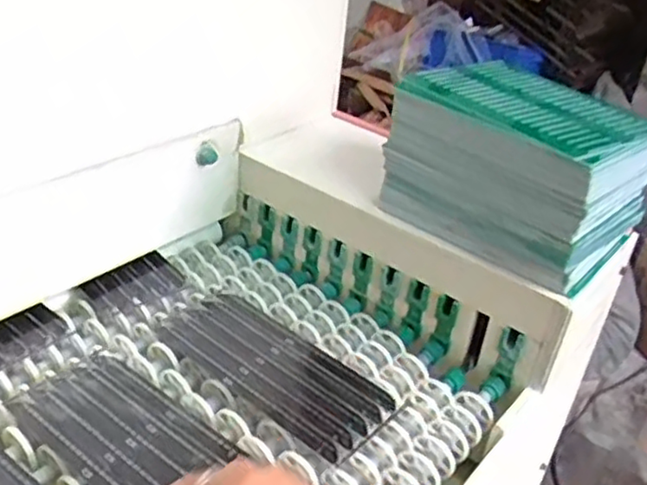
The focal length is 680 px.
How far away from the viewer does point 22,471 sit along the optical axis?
1.651 ft

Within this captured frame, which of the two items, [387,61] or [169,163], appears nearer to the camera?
[169,163]

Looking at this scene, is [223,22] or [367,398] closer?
[367,398]

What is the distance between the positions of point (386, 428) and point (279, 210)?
0.307 meters

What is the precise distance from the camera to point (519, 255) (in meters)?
0.617

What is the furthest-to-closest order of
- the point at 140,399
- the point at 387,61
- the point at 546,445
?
the point at 387,61
the point at 546,445
the point at 140,399

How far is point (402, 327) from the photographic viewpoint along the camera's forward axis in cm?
73.6

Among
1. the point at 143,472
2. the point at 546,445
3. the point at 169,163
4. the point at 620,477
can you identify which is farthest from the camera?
the point at 620,477

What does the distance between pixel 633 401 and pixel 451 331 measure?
149.5 centimetres

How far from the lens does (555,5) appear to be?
6.945ft

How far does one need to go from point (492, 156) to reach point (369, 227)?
169 mm

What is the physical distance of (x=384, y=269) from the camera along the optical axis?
726mm

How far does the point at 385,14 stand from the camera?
9.131ft

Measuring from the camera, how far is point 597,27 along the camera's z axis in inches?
79.08

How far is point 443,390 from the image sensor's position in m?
0.640

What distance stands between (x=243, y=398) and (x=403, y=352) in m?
0.170

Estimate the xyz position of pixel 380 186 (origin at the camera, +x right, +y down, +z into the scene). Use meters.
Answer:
(0.062, -0.060, 0.736)

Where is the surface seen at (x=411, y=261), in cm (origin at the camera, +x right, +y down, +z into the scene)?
(9.1, 2.0, 70.0)

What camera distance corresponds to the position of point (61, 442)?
1.746ft

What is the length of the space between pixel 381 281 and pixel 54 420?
1.140ft

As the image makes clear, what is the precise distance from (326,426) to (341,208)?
0.249 metres

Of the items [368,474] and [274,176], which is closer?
[368,474]

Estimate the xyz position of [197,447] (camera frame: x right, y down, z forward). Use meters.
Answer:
(-0.098, 0.161, 0.538)
